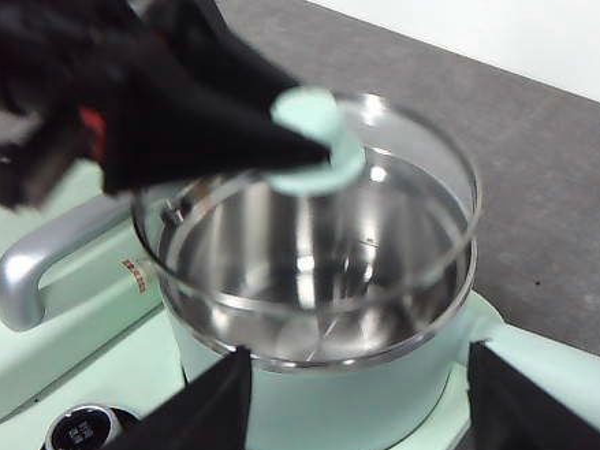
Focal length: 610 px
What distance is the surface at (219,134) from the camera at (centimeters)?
24.3
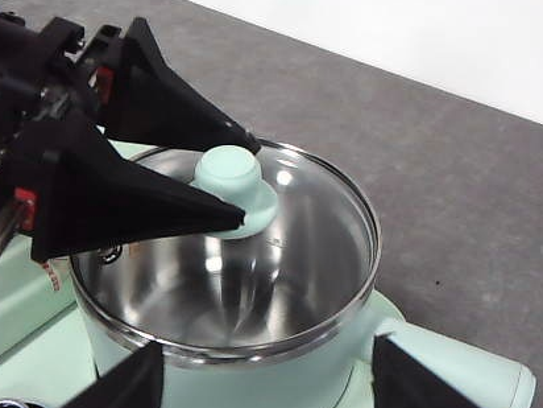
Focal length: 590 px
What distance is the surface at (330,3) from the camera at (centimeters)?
77.1
